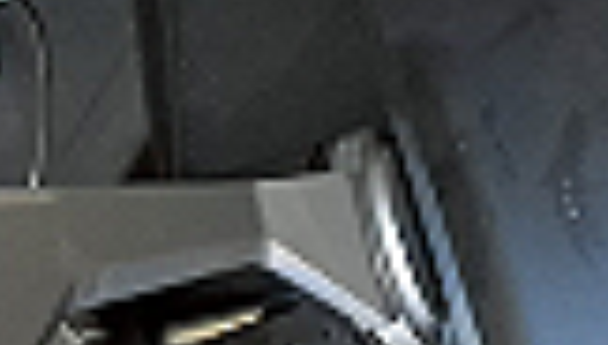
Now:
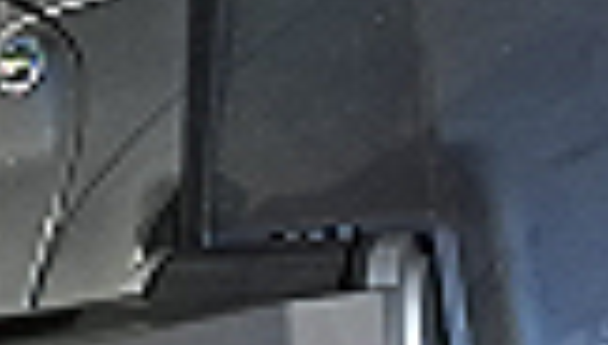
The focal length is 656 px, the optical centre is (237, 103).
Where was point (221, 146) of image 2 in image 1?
[182, 96]
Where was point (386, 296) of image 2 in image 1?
[355, 182]
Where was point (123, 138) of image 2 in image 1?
[86, 106]
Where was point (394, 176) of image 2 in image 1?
[349, 88]
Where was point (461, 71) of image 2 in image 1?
out of view
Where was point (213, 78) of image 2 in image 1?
[164, 34]
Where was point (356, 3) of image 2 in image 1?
out of view
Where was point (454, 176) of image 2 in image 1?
[403, 72]
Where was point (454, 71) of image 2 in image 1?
out of view
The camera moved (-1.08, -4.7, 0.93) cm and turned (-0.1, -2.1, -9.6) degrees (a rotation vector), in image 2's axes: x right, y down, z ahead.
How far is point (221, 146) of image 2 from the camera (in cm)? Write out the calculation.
In image 1: (182, 96)
Lens distortion: small
Corrected for the turn = (182, 96) rotated by (0.1, 2.1, 9.6) degrees = (208, 88)
Shift in y = 88 - 146 = -58 px
Pixels from centre = 88 - 103 = -15 px
Depth = (focal length * move down - pixels from centre * move ahead) / shift = (656 * (-4.7) - (-15) * 0.93) / (-58) = (-3083.2 - (-13.95)) / (-58) = -3069.25 / (-58) = 52.9 cm
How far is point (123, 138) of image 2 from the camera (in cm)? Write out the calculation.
In image 1: (86, 106)
Lens distortion: small
Corrected for the turn = (86, 106) rotated by (0.1, 2.1, 9.6) degrees = (113, 82)
Shift in y = 82 - 138 = -56 px
Pixels from centre = 82 - 103 = -21 px
Depth = (focal length * move down - pixels from centre * move ahead) / shift = (656 * (-4.7) - (-21) * 0.93) / (-56) = (-3083.2 - (-19.53)) / (-56) = -3063.67 / (-56) = 54.7 cm
